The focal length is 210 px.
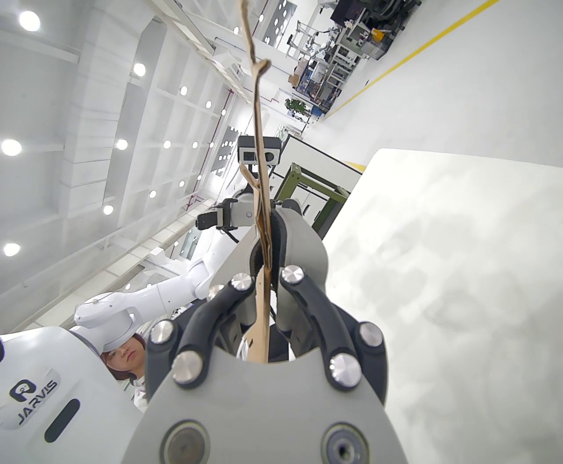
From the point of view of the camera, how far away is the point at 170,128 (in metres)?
5.269

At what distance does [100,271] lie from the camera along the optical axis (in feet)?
16.366

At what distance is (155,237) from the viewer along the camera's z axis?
20.738ft

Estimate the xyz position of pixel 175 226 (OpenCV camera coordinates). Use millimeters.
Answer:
(-3312, 177, 6807)

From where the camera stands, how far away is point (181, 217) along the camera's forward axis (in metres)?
7.143

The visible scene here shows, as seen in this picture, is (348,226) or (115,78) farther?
(115,78)

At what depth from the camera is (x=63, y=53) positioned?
2.474m

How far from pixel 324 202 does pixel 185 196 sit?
644.1 centimetres

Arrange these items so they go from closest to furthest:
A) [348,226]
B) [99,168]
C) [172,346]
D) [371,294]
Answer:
[172,346] → [371,294] → [348,226] → [99,168]

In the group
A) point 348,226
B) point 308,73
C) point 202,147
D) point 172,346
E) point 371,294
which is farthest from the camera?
point 202,147

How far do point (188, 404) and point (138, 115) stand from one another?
555.5cm

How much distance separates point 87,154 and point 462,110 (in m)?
5.237

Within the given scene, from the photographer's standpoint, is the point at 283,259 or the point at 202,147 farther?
the point at 202,147

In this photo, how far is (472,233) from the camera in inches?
9.33

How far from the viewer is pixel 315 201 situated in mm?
1785

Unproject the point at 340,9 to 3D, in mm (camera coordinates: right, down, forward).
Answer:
(877, -2872, 2630)

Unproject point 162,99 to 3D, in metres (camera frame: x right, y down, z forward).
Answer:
(-2.568, -2.719, 4.571)

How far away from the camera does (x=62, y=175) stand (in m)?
3.463

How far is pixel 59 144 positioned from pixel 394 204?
4.889 metres

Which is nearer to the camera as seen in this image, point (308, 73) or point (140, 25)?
point (140, 25)

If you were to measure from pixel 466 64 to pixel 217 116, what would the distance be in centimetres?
690.4

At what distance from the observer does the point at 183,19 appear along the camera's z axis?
11.377 ft

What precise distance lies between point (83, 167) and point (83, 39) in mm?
2118
